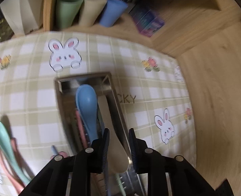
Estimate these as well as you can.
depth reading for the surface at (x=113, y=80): 22.6 centimetres.
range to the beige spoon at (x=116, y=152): 15.8 centimetres.
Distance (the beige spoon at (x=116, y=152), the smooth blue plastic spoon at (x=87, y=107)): 9.1 centimetres.
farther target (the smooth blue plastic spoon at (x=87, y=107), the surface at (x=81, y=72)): The surface at (x=81, y=72).
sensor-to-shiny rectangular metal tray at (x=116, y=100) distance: 16.9 centimetres.
